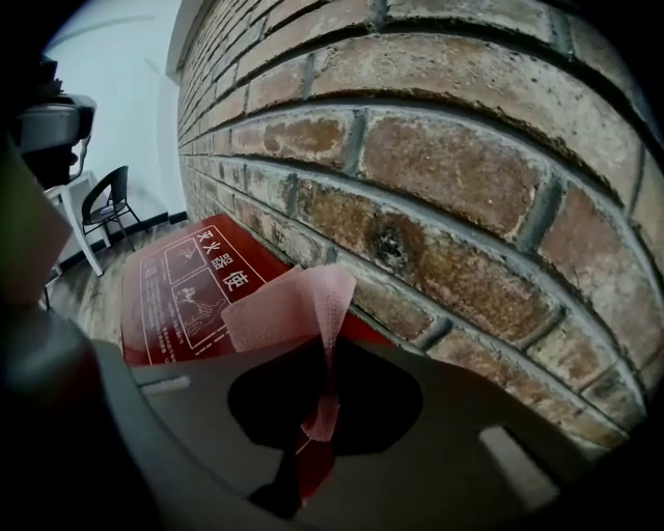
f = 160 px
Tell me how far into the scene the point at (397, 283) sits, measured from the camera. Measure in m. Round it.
The point at (397, 283) sits about 0.12 metres away.
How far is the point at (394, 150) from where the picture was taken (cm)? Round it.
It's roughly 8 centimetres from the lens.
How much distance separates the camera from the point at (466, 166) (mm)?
Close to 61 millimetres.
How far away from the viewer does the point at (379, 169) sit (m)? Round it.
It's about 0.09 metres away.
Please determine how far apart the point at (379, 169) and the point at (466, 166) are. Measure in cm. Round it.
Approximately 5 centimetres.
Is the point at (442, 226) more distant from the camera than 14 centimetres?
No
